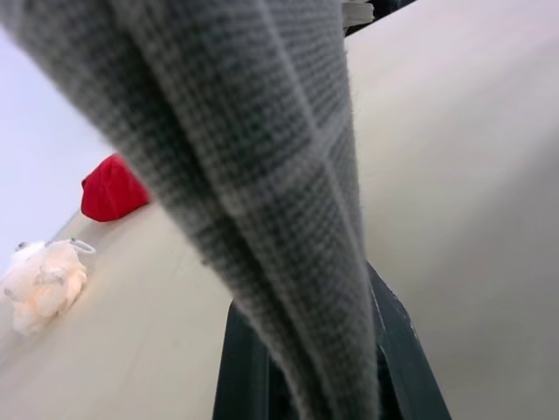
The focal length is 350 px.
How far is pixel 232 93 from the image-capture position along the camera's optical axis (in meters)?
0.05

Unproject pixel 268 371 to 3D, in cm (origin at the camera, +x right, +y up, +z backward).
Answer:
(-0.2, -2.8, -6.1)

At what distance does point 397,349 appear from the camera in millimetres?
62

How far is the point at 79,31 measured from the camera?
1.60 inches

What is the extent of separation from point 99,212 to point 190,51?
1.662 feet

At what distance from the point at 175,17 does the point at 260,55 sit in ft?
0.04

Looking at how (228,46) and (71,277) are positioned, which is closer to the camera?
(228,46)

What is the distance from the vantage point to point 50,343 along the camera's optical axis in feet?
1.11

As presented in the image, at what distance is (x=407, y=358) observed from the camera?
0.06 m

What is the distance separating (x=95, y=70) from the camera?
43mm

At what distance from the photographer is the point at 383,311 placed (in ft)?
0.23

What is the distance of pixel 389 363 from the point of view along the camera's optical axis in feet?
0.20

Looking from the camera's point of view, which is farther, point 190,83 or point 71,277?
point 71,277

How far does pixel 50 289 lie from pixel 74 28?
1.255 feet

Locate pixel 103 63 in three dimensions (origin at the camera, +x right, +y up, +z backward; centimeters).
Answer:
(-2.2, 1.9, -4.3)

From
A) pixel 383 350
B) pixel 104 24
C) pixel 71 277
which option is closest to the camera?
pixel 104 24

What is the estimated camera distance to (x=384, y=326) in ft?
0.22

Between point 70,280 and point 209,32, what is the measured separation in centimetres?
40.3

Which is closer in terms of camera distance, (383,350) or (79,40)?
(79,40)

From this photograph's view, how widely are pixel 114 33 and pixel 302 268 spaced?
1.66 inches

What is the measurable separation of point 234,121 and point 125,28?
17mm

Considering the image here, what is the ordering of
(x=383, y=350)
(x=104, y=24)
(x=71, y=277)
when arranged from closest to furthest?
(x=104, y=24)
(x=383, y=350)
(x=71, y=277)

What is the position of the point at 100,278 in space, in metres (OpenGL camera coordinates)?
(-0.201, -0.077, -0.388)
